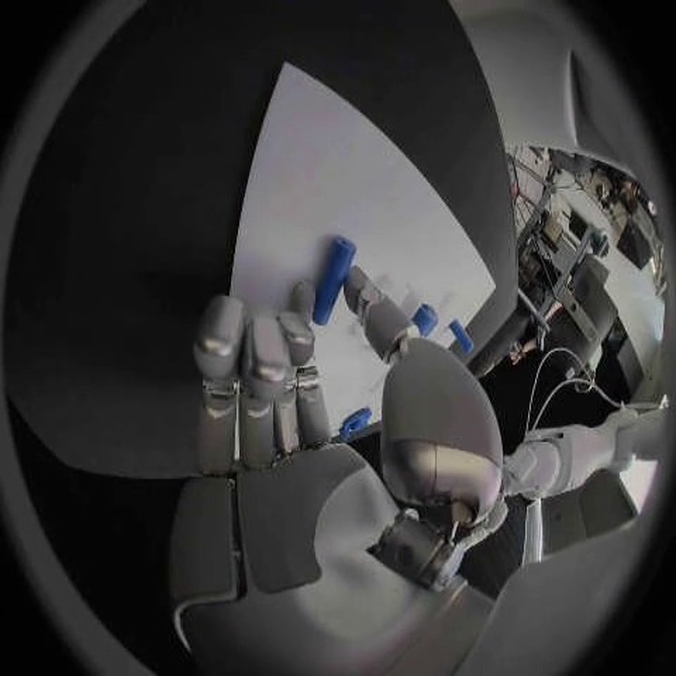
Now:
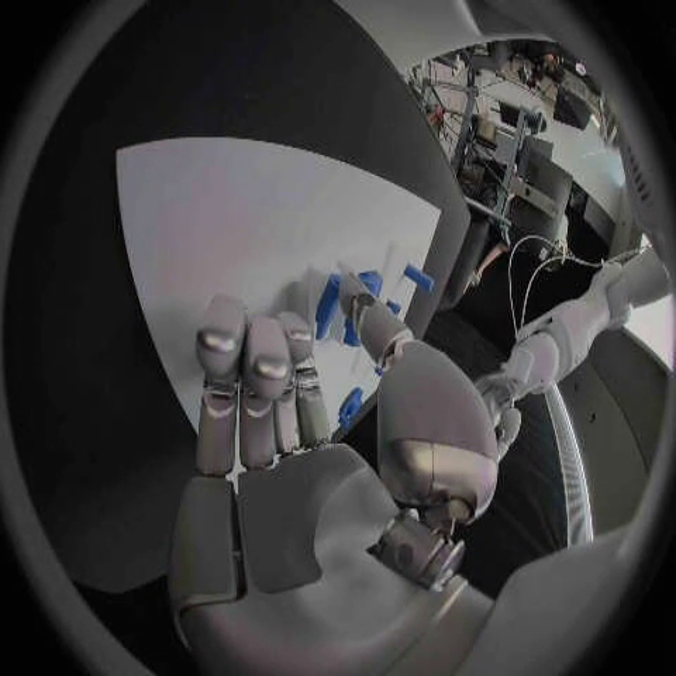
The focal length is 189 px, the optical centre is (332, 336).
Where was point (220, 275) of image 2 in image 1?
[317, 232]
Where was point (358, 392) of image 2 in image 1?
[365, 413]
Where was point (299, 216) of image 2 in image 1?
[395, 224]
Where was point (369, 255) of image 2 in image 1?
[430, 291]
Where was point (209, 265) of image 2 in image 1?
[312, 217]
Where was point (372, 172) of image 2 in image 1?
[457, 221]
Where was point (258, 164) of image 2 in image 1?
[383, 161]
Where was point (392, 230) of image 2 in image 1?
[454, 279]
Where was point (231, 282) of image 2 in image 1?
[322, 245]
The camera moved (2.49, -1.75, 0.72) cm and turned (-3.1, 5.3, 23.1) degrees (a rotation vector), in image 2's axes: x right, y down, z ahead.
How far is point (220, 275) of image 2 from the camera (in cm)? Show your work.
Match in image 1: (317, 232)
Lens distortion: too large to triangulate
Estimated depth ≈ 9.2 cm
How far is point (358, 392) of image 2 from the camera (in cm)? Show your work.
Match in image 1: (365, 413)
Lens distortion: too large to triangulate
Estimated depth ≈ 35.3 cm
